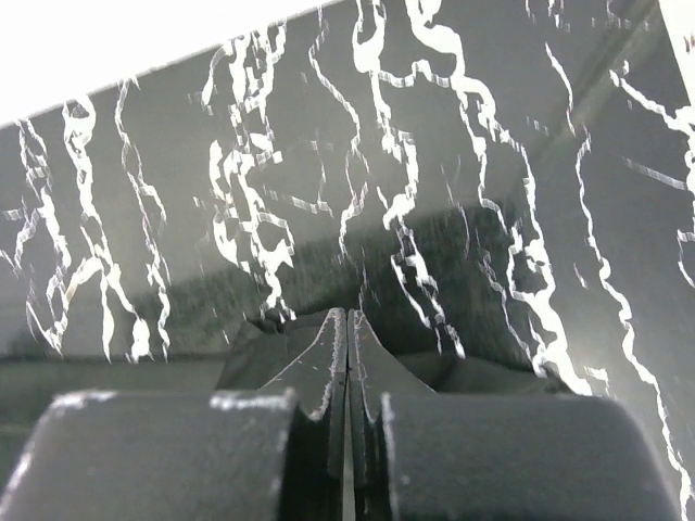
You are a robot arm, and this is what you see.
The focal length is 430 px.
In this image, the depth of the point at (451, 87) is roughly 25 cm.
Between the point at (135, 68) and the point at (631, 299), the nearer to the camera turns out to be the point at (631, 299).
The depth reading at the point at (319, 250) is 26 cm.
